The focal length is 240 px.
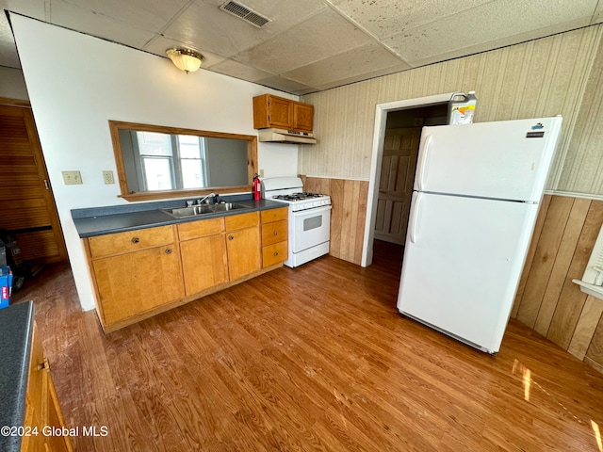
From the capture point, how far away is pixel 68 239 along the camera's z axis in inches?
83.3

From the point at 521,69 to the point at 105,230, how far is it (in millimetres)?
3519

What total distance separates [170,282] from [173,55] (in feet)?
6.75

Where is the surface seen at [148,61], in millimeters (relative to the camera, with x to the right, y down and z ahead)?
(-1439, -1545, 2295)

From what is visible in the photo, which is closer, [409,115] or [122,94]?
[122,94]

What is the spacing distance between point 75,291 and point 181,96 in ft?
7.81

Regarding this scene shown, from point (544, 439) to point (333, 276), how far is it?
2052mm

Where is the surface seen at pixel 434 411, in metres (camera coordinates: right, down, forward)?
(0.79, 1.11, 1.45)

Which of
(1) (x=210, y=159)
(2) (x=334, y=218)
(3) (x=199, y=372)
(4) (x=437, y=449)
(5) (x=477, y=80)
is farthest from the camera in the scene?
(1) (x=210, y=159)

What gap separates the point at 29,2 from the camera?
1.57 m

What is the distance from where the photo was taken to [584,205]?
6.00ft

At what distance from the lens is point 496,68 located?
2.11 meters

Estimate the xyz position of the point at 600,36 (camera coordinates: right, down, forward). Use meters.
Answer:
(2.09, -1.33, 1.71)

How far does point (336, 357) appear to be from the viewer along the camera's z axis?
1831 mm

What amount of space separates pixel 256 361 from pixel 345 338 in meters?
0.73

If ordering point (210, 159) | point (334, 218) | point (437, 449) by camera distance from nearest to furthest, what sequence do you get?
point (437, 449) → point (334, 218) → point (210, 159)

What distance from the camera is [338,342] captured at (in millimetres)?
1981

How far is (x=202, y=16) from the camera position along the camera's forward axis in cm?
171

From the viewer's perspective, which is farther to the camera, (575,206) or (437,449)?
(575,206)

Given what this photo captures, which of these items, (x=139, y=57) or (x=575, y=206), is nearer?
(x=575, y=206)

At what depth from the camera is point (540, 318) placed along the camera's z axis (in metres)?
2.11

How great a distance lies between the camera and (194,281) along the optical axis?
7.91 feet

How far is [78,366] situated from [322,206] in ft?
9.30
